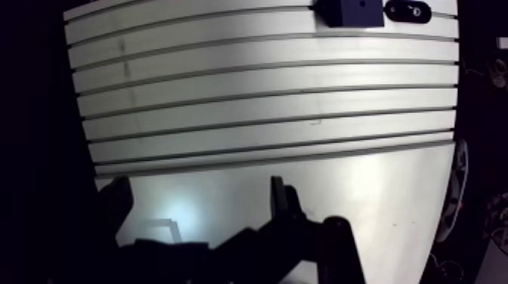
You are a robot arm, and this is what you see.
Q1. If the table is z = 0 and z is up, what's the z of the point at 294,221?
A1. It's 40.9cm up.

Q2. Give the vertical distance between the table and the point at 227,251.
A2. Its height is 43.2cm.

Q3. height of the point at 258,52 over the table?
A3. Its height is 0.0cm.

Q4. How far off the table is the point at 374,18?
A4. Its height is 7.2cm.

